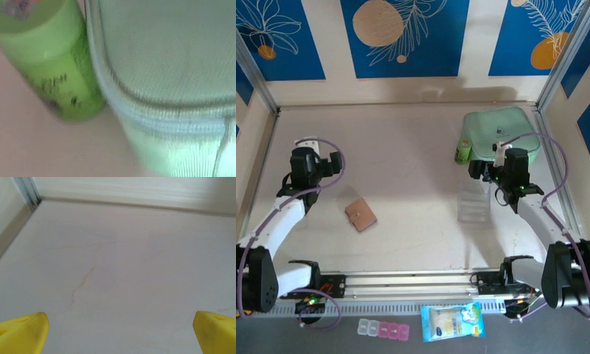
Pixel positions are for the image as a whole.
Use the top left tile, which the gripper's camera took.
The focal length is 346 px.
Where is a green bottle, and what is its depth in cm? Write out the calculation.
Position in the image: (41, 48)
Edge pixels: (7, 58), (85, 29)
Span in pixels = sqrt((85 - 7)^2 + (58 - 29)^2) = 83 px
Real span: about 4.3 cm
Distance from the camera = focal length * real span / span in pixels = 346 * 4.3 / 83 = 17.9 cm
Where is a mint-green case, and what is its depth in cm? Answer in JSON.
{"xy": [227, 13], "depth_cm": 15.5}
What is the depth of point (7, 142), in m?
0.256
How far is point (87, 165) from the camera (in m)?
0.232
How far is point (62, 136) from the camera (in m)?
0.247
